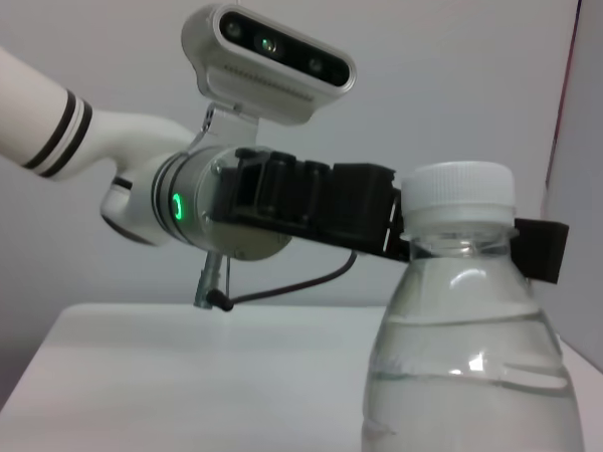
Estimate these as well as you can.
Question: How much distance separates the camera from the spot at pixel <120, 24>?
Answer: 0.683 m

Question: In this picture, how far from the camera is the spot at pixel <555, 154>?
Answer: 0.775 m

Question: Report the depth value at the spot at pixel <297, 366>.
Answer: 0.628 m

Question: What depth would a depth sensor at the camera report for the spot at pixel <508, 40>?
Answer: 0.734 m

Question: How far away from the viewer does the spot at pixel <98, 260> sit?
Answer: 0.748 m

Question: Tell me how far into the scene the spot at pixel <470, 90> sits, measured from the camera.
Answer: 0.746 m

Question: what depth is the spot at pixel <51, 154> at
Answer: 0.365 m

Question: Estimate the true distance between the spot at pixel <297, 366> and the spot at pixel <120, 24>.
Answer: 0.421 m

